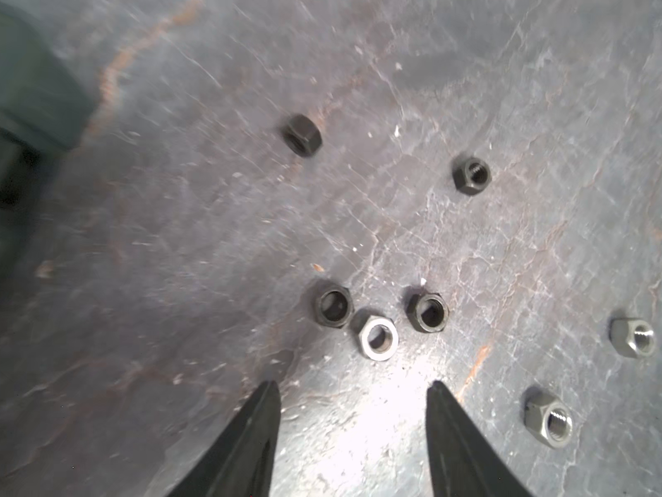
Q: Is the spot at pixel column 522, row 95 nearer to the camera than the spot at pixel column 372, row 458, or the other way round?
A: spot at pixel column 372, row 458
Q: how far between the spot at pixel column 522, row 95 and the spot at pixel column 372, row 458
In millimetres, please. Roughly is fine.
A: 258
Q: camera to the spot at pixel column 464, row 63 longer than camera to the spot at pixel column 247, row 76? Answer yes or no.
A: Yes
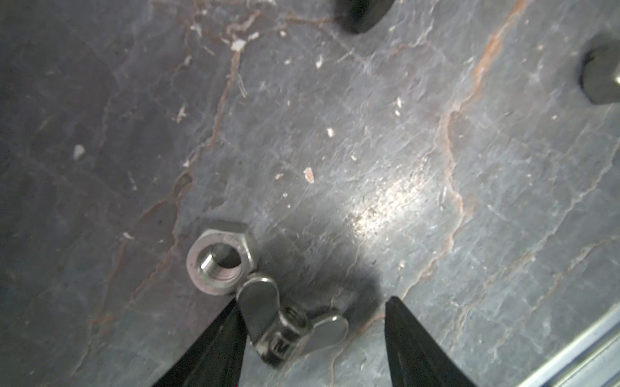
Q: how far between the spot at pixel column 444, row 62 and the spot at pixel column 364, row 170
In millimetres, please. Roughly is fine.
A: 55
